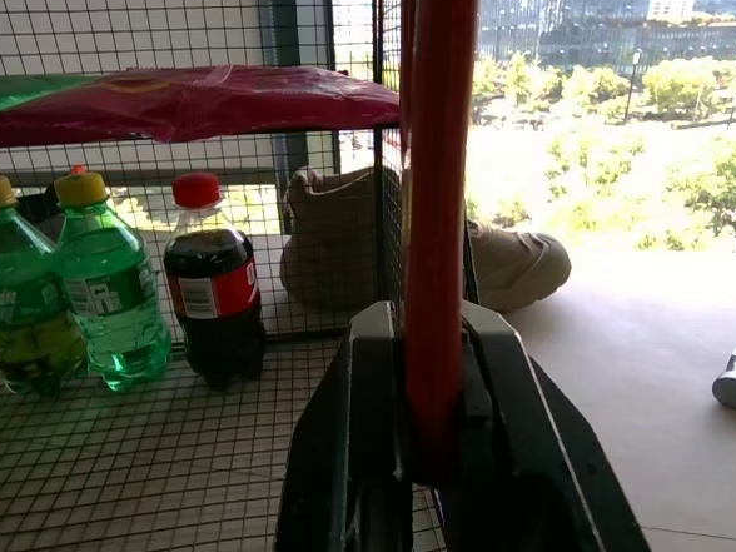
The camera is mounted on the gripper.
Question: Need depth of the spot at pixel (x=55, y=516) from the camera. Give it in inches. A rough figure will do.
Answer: The estimated depth of the spot at pixel (x=55, y=516) from the camera is 11 inches.

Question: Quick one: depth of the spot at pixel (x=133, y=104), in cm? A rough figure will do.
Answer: The estimated depth of the spot at pixel (x=133, y=104) from the camera is 18 centimetres.

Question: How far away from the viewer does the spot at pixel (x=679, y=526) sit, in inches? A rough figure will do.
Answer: Along the camera's viewing axis, the spot at pixel (x=679, y=526) is 10 inches out.

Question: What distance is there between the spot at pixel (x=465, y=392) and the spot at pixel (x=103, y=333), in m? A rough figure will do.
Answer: The direct distance between the spot at pixel (x=465, y=392) and the spot at pixel (x=103, y=333) works out to 0.34 metres.

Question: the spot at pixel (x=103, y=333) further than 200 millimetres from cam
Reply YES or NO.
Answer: YES

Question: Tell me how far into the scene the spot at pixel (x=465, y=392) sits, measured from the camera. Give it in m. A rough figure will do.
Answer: In camera coordinates, the spot at pixel (x=465, y=392) has a depth of 0.07 metres.

